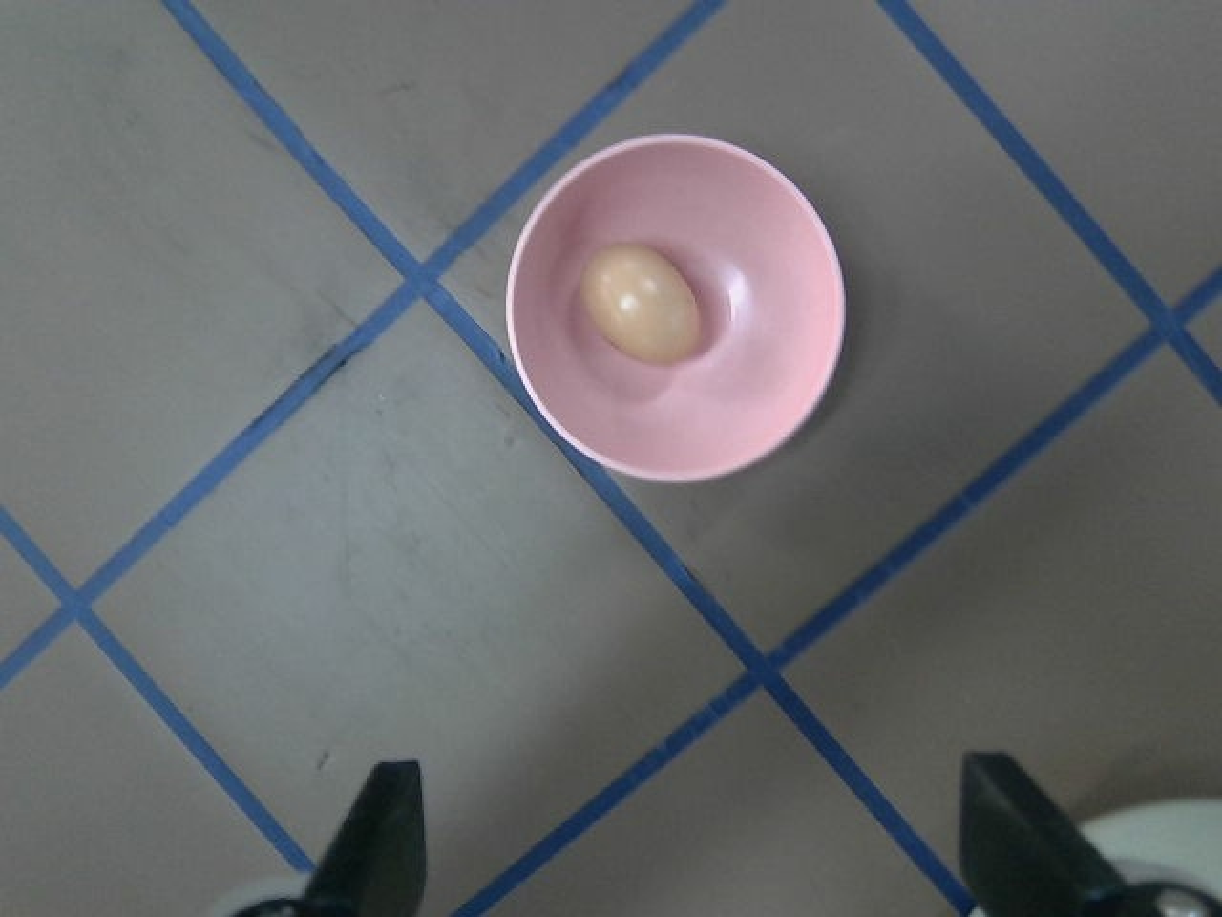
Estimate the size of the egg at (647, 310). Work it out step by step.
Physical size ≈ 5.9 cm
Edges: (592, 255), (690, 352)
Apparent size = √((690 - 592)² + (352 - 255)²) = 138 px
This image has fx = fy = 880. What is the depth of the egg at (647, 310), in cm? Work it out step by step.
Distance = focal length · physical size / apparent size = 880 · 5.9 / 138 = 37.6 cm
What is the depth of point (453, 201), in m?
0.408
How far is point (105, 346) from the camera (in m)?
0.427
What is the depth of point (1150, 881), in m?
0.384
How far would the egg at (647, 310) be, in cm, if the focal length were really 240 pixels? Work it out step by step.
Distance = focal length · physical size / apparent size = 240 · 5.9 / 138 = 10.3 cm
